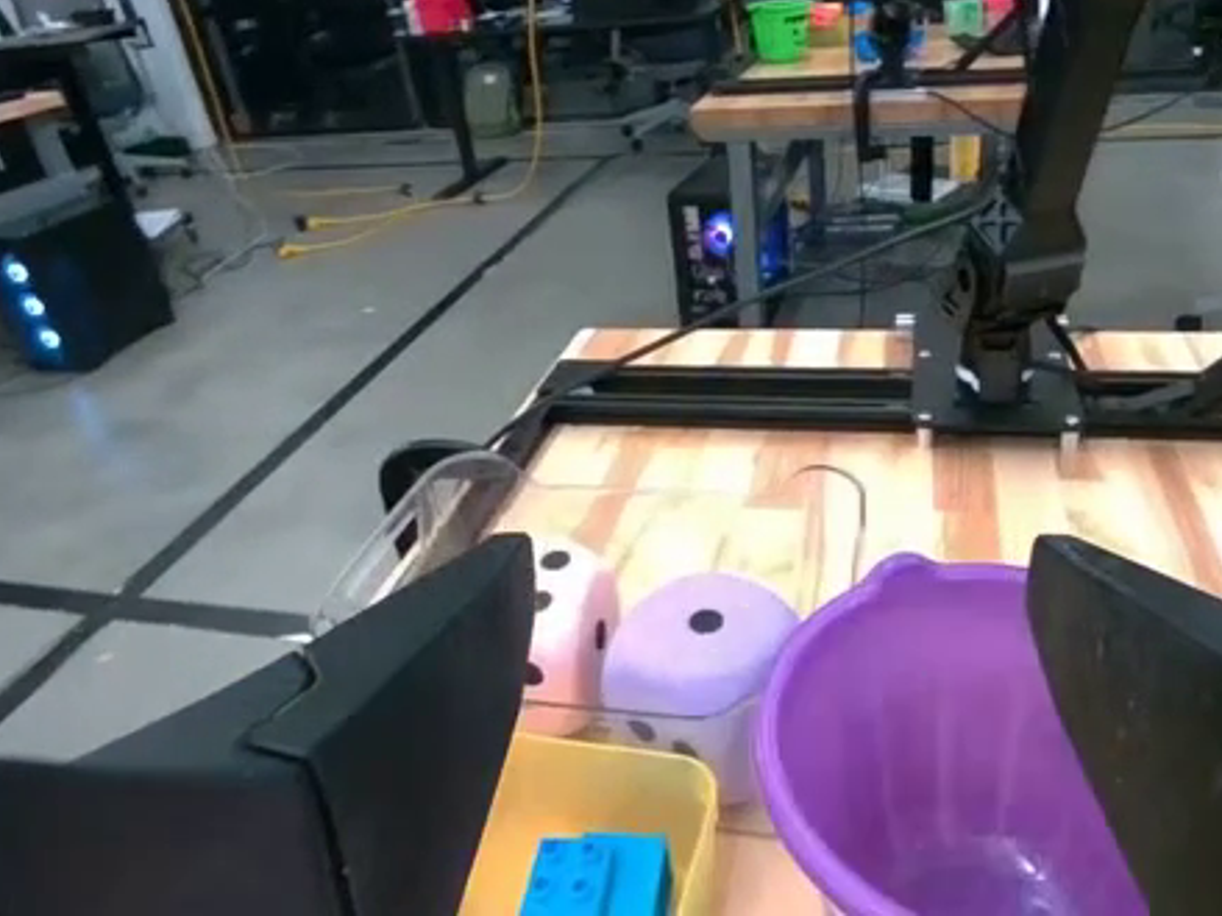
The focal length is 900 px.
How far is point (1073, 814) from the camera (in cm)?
37.1
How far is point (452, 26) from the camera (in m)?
3.761
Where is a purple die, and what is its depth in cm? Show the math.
Location: (700, 636)
Edges: (672, 751), (718, 573)
Size in pixels = sqrt((718 - 672)^2 + (751 - 573)^2) = 184 px
Actual size: about 8.9 cm
Depth = focal length * actual size / size in pixels = 900 * 8.9 / 184 = 43.5 cm
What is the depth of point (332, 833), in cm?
6.1
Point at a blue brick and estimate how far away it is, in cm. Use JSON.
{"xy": [572, 872], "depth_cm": 36.3}
